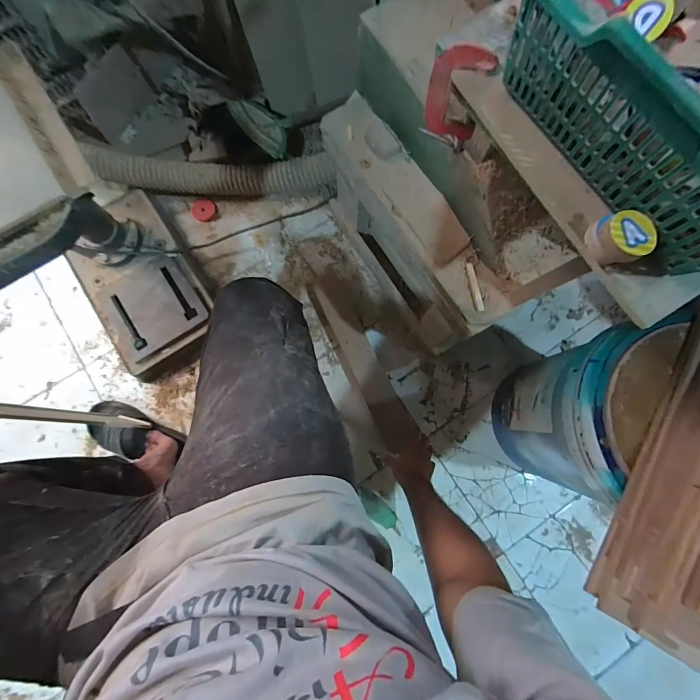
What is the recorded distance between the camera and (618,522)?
1.374ft

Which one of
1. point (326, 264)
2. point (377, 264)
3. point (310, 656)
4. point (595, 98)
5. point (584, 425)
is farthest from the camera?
point (326, 264)

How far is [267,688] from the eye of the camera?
0.213 meters

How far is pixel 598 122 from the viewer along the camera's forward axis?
21.0 cm

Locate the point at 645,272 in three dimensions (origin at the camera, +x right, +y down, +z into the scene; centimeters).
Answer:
(20.8, -5.5, 24.0)

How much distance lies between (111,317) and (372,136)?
71.1 centimetres

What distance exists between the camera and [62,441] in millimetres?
806

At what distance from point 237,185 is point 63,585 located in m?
0.854

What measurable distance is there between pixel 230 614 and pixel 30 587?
229 millimetres

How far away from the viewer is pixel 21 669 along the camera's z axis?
31.3 centimetres

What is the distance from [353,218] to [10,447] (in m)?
0.985

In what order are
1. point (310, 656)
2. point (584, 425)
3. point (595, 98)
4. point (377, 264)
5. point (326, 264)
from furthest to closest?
point (326, 264) → point (377, 264) → point (584, 425) → point (310, 656) → point (595, 98)

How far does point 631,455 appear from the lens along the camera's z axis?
1.435ft

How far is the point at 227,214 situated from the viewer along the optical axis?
911 millimetres

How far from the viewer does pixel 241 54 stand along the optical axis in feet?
2.784

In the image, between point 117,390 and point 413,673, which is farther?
point 117,390

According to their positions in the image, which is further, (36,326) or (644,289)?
(36,326)

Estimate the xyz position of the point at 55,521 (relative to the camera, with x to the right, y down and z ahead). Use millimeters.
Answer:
(-317, 184, 367)

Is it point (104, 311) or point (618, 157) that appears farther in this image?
point (104, 311)

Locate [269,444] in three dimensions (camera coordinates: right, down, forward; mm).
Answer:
(-96, 112, 407)

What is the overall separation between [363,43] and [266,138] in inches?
15.44

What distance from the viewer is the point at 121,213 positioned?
852 mm

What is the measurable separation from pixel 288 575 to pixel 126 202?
3.203 ft
